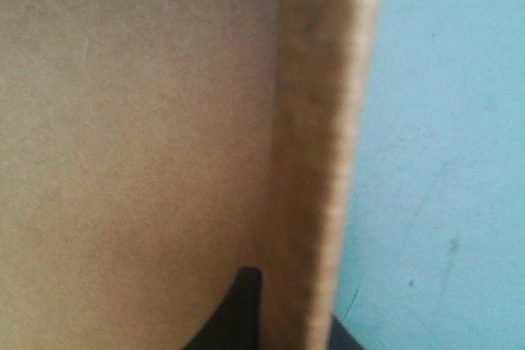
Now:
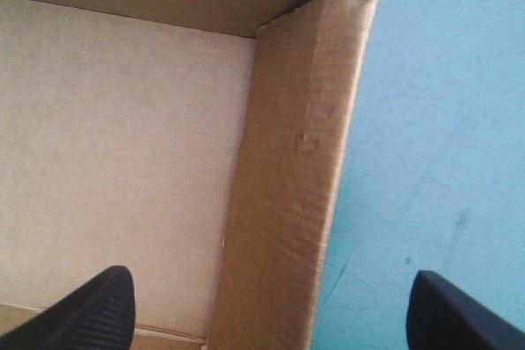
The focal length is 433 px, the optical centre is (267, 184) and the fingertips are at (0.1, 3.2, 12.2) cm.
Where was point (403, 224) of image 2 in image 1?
[403, 252]
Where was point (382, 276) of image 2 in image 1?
[390, 298]
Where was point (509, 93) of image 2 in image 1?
[481, 140]
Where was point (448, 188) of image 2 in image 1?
[438, 220]
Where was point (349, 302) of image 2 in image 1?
[363, 323]
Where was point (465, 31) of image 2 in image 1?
[439, 93]
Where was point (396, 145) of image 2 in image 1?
[391, 187]
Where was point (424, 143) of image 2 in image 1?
[414, 184]
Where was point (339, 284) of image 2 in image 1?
[353, 307]
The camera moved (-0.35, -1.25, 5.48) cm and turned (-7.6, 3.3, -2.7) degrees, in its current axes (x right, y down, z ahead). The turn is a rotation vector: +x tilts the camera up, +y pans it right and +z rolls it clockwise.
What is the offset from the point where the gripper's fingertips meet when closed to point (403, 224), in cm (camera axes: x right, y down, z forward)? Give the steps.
In image 1: (403, 252)
Lens distortion: small
With the camera's turn undone = (403, 252) rotated by (7.6, -3.3, 2.7) degrees = (373, 199)
Disparity in x = 373 - 403 = -30 px
Pixels from centre = 373 - 267 = 106 px
Depth = (focal length * move right - pixels from centre * move ahead) / disparity = (433 * (-0.35) - 106 * 5.48) / (-30) = (-151.55 - 580.88) / (-30) = -732.43 / (-30) = 24.4 cm
Right of the camera = (x - centre x) * depth / focal length = (403 - 267) * 24.4 / 433 = 7.7 cm
Down from the camera = (y - centre y) * depth / focal length = (224 - 184) * 24.4 / 433 = 2.3 cm
Offset = (right, down, depth) - fingertips = (7.7, 2.3, 24.4) - (0.1, 3.2, 12.2) = (7.6, -0.9, 12.2) cm
Between the fingers? no
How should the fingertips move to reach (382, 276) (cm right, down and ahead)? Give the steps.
In image 1: (390, 298)
Lens distortion: small
With the camera's turn undone = (390, 298) rotated by (7.6, -3.3, 2.7) degrees = (357, 242)
Disparity in y = 242 - 276 = -34 px
Pixels from centre = 242 - 184 = 58 px
Depth = (focal length * move down - pixels from centre * move ahead) / disparity = (433 * (-1.25) - 58 * 5.48) / (-34) = (-541.25 - 317.84) / (-34) = -859.09 / (-34) = 25.3 cm
Right of the camera = (x - centre x) * depth / focal length = (382 - 267) * 25.3 / 433 = 6.7 cm
Down from the camera = (y - centre y) * depth / focal length = (276 - 184) * 25.3 / 433 = 5.4 cm
Offset = (right, down, depth) - fingertips = (6.7, 5.4, 25.3) - (0.1, 3.2, 12.2) = (6.6, 2.2, 13.1) cm
Between the fingers? no
